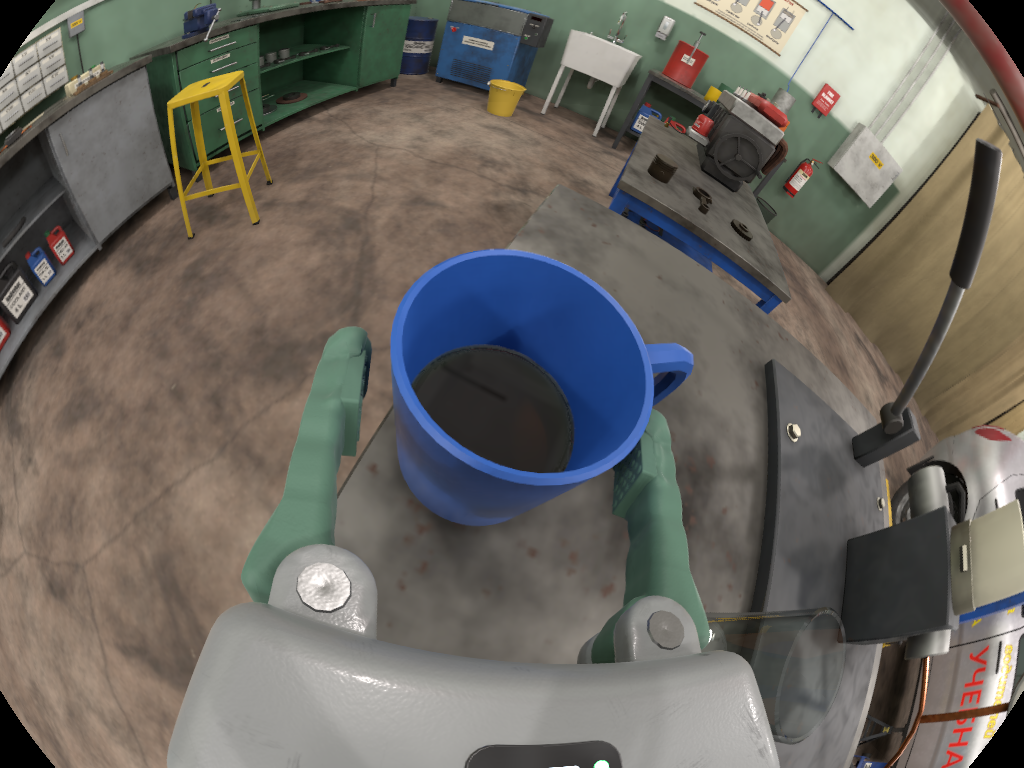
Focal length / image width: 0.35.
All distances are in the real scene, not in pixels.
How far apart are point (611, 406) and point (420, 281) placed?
78mm

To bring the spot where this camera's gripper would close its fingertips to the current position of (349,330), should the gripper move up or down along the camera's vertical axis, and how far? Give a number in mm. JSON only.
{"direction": "up", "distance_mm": 24}

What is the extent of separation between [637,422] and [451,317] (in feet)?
0.259

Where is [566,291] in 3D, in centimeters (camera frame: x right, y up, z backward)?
(2.0, 3.4, -12.8)

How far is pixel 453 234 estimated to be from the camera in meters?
1.431

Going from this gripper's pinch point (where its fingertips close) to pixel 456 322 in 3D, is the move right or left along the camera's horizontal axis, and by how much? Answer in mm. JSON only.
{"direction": "left", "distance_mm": 18}

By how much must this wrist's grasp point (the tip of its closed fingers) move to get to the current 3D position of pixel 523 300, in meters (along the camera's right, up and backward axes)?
(0.008, 0.039, -0.003)

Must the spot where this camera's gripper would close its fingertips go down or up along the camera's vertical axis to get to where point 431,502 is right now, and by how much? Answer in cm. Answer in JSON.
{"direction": "down", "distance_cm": 4.3}

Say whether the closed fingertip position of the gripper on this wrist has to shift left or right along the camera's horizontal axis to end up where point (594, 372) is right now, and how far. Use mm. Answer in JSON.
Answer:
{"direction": "right", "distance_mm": 36}

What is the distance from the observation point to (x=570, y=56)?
200.8 centimetres

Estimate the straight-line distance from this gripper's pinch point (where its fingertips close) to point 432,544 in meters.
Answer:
0.081

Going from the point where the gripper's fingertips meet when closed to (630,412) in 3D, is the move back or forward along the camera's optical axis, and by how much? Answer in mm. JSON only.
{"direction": "back", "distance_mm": 26}

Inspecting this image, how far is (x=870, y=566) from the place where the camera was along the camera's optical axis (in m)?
0.169

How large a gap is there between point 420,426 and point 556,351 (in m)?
0.086

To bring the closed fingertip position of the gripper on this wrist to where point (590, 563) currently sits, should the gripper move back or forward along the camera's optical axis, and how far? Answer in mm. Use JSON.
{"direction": "forward", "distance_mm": 36}

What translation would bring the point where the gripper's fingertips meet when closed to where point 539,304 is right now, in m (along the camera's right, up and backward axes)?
(0.015, 0.037, -0.003)

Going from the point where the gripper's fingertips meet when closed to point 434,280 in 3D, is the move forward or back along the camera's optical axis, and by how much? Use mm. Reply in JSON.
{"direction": "back", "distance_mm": 30}

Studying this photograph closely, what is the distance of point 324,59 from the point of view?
1699mm

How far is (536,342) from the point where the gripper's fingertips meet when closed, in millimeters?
36

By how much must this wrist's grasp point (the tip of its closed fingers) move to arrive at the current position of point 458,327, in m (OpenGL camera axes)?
(-0.018, 0.029, -0.010)
